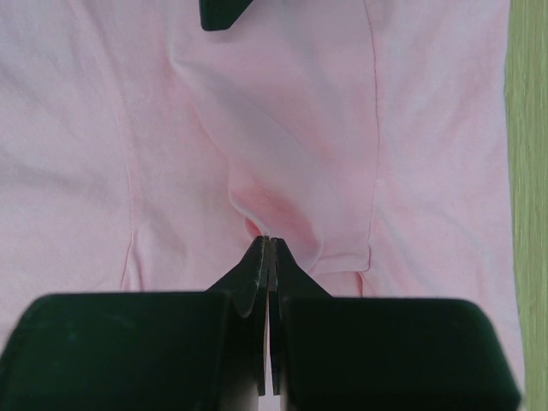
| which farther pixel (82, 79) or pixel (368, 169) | Pixel (368, 169). |
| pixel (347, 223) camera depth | 23 cm. |
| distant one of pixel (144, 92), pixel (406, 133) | Pixel (406, 133). |
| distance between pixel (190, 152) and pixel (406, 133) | 15 cm. |
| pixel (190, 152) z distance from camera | 21 cm. |
